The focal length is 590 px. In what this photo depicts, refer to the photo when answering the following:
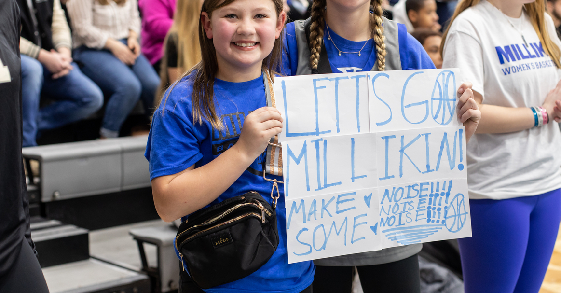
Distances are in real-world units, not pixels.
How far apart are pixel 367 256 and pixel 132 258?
1.80m

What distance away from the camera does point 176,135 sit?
1.07m

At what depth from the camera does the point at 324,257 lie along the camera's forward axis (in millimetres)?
1207

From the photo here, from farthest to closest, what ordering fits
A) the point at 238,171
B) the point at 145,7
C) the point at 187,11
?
the point at 145,7
the point at 187,11
the point at 238,171

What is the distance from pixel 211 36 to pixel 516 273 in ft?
3.29

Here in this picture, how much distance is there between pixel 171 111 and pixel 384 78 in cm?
44

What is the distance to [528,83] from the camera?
1.55 meters

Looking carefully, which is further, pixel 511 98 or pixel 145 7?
pixel 145 7

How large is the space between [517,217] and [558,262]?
195 centimetres

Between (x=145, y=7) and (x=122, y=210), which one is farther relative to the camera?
(x=145, y=7)

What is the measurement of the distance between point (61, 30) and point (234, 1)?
252 cm

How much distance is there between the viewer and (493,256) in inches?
59.9

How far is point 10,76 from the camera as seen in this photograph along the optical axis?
3.70ft

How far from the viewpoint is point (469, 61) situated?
1.51 meters

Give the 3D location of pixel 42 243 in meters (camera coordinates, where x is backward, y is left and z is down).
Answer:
(-2.39, 0.94, 0.38)

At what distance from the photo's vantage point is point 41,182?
2830 mm

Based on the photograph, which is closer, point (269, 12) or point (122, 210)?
point (269, 12)

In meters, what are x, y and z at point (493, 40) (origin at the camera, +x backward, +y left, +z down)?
(-1.54, -0.56, -0.28)

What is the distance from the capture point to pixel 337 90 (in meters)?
1.20

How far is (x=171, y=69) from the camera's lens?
3.29 m

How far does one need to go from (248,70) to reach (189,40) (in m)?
2.11

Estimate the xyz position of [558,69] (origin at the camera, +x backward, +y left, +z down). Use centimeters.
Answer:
(-161, -77, -21)

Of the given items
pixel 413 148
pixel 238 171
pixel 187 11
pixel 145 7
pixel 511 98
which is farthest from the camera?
pixel 145 7
